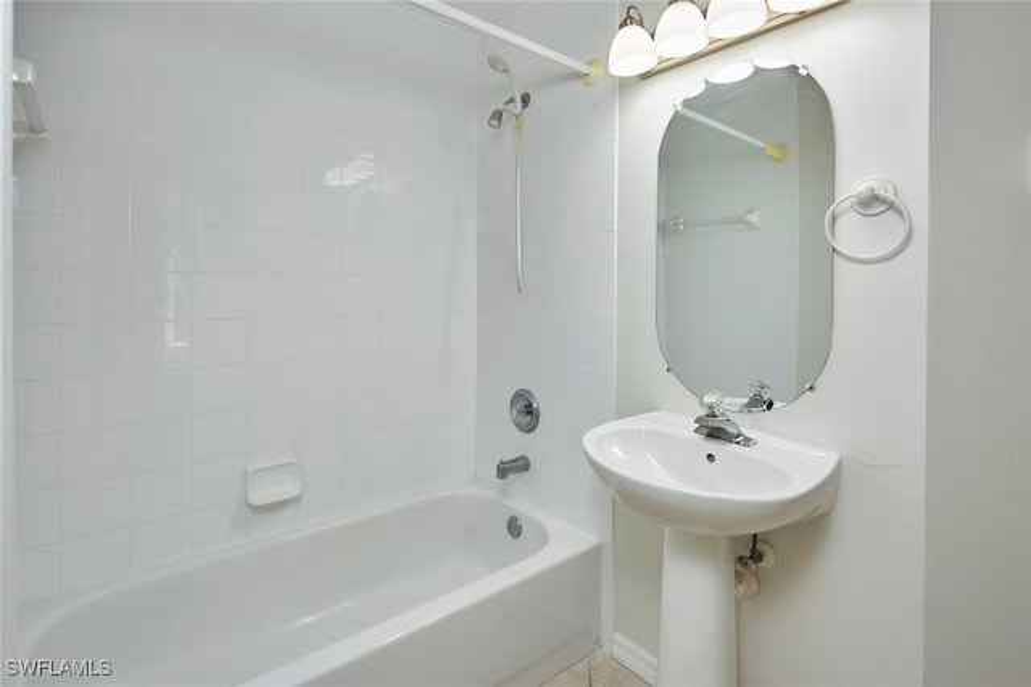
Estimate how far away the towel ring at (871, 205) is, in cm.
106.3
